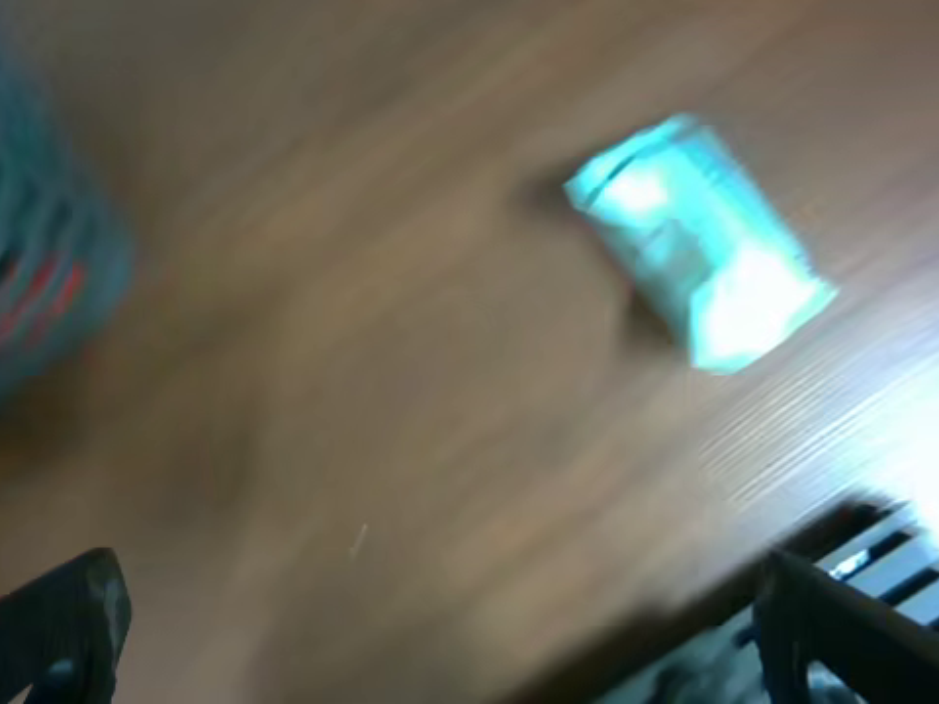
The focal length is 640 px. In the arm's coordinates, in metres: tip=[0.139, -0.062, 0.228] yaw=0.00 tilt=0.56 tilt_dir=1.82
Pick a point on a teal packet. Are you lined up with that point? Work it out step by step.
Teal packet: at (703, 243)
Where the gripper would land: (516, 468)
Gap right in the picture ≈ 0.087 m
Gap up in the picture ≈ 0.105 m
Picture right, in the arm's axes = (cos(yaw), sin(yaw)) = (cos(0.00), sin(0.00)) = (1.000, 0.000)
Picture up, in the arm's axes = (-sin(yaw), cos(yaw)) = (0.000, 1.000)
Move = gap right × picture right + gap up × picture up = 0.087 × (1.000, 0.000) + 0.105 × (0.000, 1.000) = (0.087, 0.105) m
New position = tip + move = (0.139, -0.062) + (0.087, 0.105) = (0.226, 0.043) m
Distance to move = √(0.087² + 0.105²) = 0.136 m
Lined up (within 0.02 m)? 0.136 ≥ 0.02, so no
